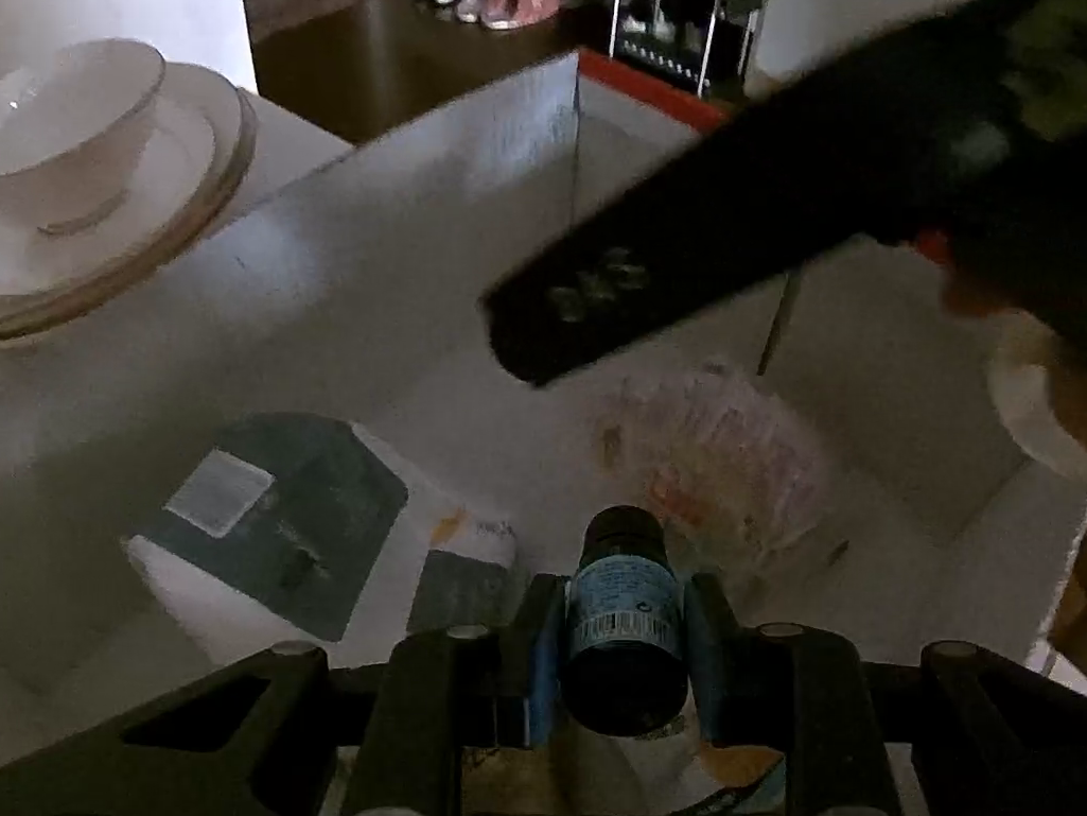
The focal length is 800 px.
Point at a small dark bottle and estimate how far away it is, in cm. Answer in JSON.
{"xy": [627, 631], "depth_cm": 12.1}
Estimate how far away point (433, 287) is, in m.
0.276
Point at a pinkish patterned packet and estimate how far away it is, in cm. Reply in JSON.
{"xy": [728, 462], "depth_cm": 24.4}
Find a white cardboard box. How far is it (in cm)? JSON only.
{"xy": [462, 165], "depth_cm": 25.3}
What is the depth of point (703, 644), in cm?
11.4
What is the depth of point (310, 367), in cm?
24.5
